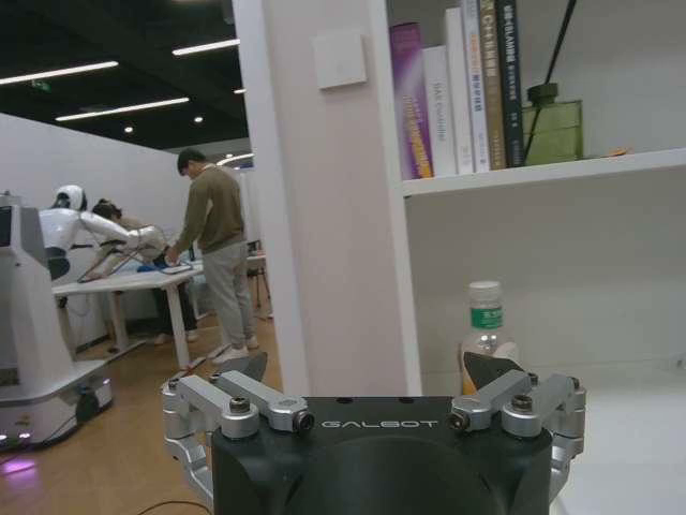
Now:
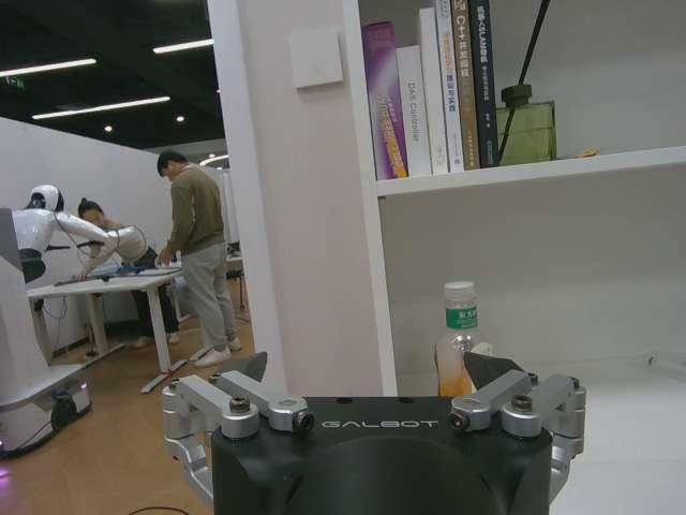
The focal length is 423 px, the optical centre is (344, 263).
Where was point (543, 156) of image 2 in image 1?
[569, 155]
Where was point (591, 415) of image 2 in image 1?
[618, 417]
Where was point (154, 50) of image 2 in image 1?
[174, 52]
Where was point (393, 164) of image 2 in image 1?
[419, 164]
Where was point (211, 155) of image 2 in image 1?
[229, 155]
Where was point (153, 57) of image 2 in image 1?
[172, 59]
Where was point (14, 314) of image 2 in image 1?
[40, 311]
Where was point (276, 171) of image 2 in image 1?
[299, 171]
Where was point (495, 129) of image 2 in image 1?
[521, 128]
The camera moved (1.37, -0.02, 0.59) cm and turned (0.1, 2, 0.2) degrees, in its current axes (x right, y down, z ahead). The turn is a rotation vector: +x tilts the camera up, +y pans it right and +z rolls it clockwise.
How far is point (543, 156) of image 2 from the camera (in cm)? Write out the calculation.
In image 1: (569, 155)
Lens distortion: small
Without the rotation = (569, 155) rotated by (-0.1, -2, -0.2) degrees = (550, 157)
Disparity in x = 550 - 543 = 7 px, too small to triangulate
Depth by eye ≈ 59.9 cm
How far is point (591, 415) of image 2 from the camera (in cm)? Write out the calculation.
In image 1: (618, 417)
Lens distortion: small
Without the rotation = (618, 417) rotated by (-0.1, -2, -0.2) degrees = (598, 414)
Disparity in x = 598 - 591 = 7 px, too small to triangulate
Depth by eye ≈ 57.4 cm
